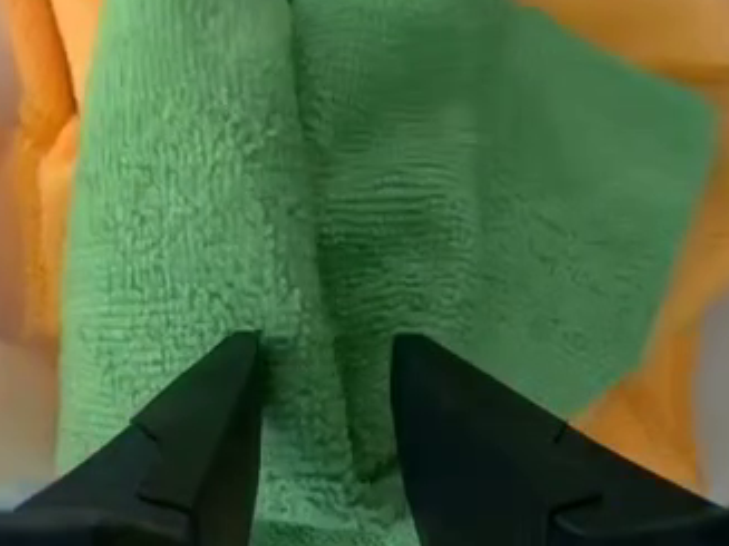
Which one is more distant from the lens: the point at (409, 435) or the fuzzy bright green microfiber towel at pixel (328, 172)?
the fuzzy bright green microfiber towel at pixel (328, 172)
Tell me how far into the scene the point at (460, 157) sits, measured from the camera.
around 12.9 cm
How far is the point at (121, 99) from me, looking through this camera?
around 11.3 cm
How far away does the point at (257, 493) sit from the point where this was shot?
around 10.0 cm
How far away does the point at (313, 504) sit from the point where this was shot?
around 10.8 cm
